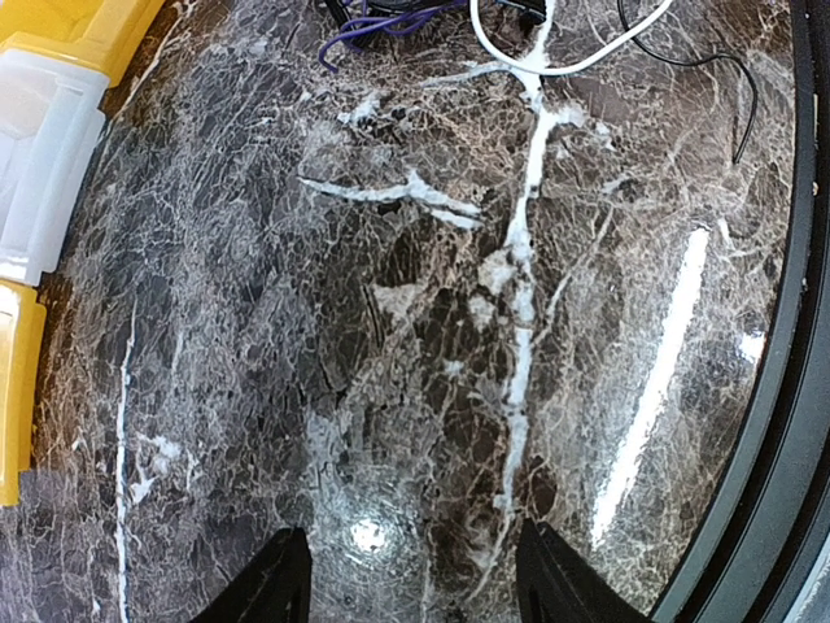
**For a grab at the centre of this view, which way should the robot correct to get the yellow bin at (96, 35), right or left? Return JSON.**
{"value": "left"}

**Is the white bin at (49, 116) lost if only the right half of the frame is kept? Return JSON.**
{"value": "yes"}

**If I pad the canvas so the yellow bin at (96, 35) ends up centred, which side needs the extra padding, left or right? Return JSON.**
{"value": "left"}

